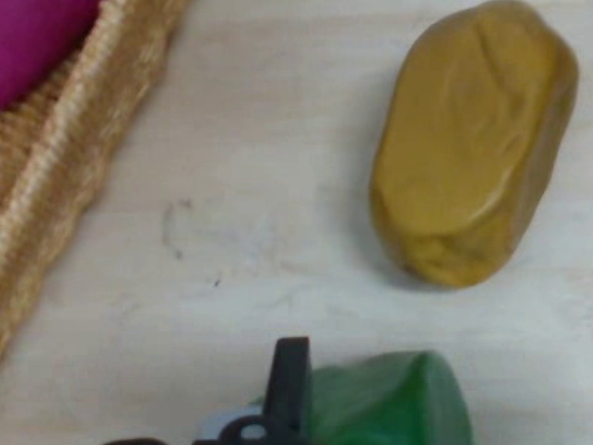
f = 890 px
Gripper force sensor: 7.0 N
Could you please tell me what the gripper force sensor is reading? The gripper force sensor is reading 7.0 N.
How far away does the spot at pixel (40, 14) sit from the point where this was shot? Use centimetres. Answer in JSON. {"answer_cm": 32.0}
Check whether the distance from the camera to the wicker basket @ (79, 142) is below 20 centimeters. Answer in JSON. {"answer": false}
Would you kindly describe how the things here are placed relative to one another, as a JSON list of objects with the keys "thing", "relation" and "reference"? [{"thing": "purple-pink object", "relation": "in", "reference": "woven basket"}, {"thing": "yellow-brown lumpy object", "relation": "on", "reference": "pale surface"}, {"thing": "green object", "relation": "next to", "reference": "black gripper part"}]
Depth estimate for the spot at pixel (147, 433), please. Use centimetres. Answer in JSON. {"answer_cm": 31.5}
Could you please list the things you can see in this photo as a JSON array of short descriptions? ["woven basket", "purple-pink object", "yellow-brown lumpy object", "green object", "black gripper part", "pale wooden surface"]
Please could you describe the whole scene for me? A pale, wood-like surface holds a smooth, lumpy yellow-brown object on the right, and part of a woven basket with something purple-pink in it shows at the upper left. At the bottom, a black part of the gripper is seen beside a shiny green object.
Need depth of the spot at pixel (127, 130) from the camera. Use centimetres. Answer in JSON. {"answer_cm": 34.7}
